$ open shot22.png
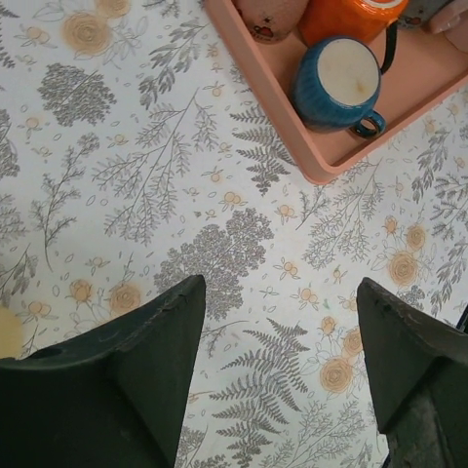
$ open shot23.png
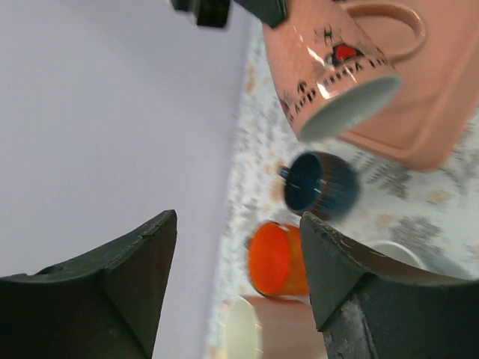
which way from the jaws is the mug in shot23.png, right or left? right
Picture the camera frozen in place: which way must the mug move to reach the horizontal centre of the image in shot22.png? left
